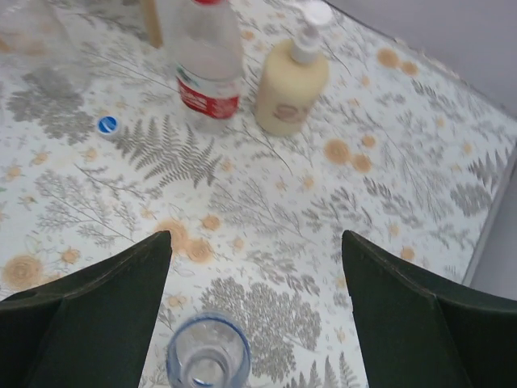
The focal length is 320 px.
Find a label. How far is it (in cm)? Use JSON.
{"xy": [214, 99], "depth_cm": 36.4}
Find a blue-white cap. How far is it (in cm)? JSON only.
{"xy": [108, 125], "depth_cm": 41.5}
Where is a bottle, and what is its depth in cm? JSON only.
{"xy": [295, 73], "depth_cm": 34.5}
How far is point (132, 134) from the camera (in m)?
0.432
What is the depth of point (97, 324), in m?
0.082
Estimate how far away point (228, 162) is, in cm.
44.0
